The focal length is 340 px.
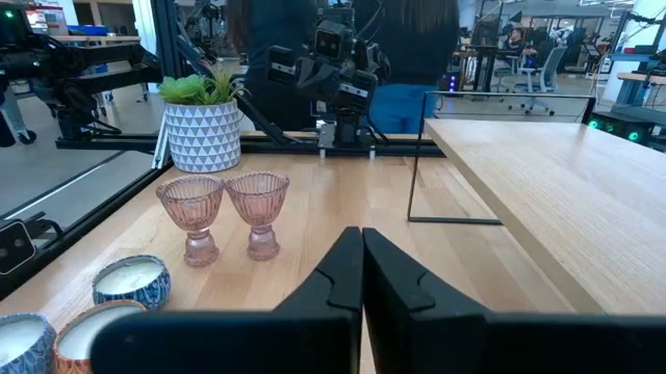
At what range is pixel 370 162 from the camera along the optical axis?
0.70 meters

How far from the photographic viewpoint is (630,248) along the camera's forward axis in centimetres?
16.7

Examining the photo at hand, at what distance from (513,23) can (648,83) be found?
1.79 metres

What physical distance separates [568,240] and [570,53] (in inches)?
204.58

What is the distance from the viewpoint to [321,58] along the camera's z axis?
1.812ft

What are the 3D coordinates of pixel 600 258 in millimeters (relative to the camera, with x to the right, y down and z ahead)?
(127, 34, 159)

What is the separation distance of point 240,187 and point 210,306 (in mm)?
128

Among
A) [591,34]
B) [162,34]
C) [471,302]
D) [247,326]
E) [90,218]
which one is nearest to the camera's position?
[247,326]

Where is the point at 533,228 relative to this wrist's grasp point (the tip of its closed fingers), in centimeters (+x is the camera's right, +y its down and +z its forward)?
(9.9, 0.4, 7.3)

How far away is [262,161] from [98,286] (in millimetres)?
427

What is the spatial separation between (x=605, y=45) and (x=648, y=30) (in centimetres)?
73.0

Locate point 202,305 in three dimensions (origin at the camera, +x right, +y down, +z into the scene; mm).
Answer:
(-124, 114, 323)

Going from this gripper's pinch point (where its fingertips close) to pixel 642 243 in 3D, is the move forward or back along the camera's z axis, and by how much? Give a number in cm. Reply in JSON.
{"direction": "forward", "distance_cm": 6.2}

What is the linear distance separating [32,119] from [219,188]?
457.5cm

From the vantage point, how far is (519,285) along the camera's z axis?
361 millimetres

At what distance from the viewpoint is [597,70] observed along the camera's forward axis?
13.471 ft

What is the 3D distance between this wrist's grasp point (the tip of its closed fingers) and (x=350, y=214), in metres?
0.39

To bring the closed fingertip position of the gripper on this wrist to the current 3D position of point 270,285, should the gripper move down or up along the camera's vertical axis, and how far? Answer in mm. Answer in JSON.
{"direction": "down", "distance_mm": 84}

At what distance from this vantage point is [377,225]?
18.42 inches

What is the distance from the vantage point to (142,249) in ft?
1.33

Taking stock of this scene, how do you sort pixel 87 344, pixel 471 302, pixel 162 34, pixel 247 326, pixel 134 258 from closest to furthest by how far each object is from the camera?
1. pixel 247 326
2. pixel 471 302
3. pixel 87 344
4. pixel 134 258
5. pixel 162 34

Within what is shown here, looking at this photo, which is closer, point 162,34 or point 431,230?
point 431,230

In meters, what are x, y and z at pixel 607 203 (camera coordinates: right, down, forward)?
(0.174, 0.010, 0.212)

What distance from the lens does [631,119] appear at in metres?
2.91

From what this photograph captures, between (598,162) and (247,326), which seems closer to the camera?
(247,326)

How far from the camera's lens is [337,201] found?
1.759 ft
